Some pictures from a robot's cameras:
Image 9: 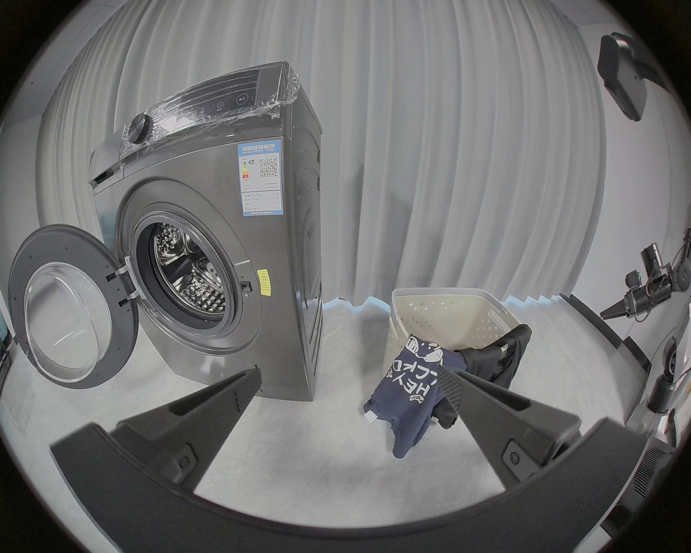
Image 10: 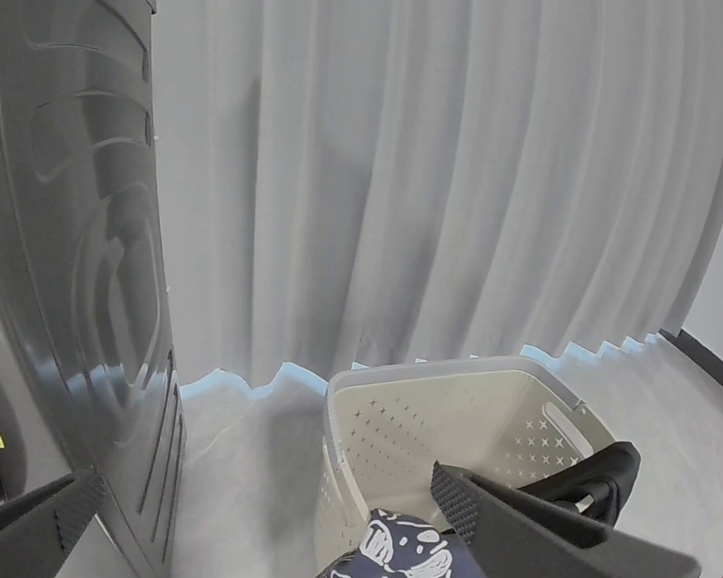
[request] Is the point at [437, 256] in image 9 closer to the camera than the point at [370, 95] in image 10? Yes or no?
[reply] No.
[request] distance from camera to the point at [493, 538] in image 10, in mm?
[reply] Around 76 mm.
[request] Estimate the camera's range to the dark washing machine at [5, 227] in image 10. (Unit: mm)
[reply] Around 112 mm.
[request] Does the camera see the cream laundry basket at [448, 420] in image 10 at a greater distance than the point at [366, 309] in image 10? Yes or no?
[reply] No.
